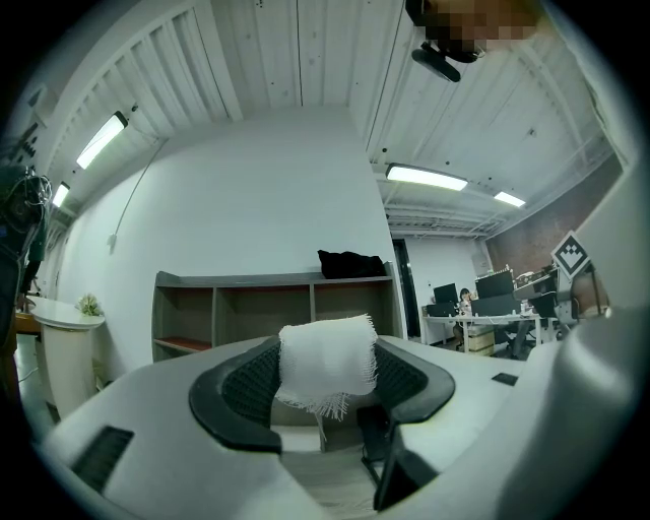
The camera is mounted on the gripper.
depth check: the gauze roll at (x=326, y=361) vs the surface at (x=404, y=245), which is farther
The surface at (x=404, y=245).

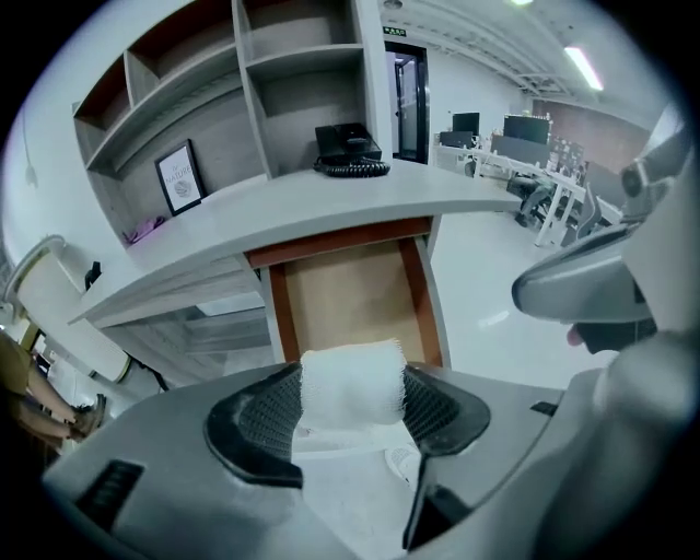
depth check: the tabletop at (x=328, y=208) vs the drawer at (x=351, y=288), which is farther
The drawer.

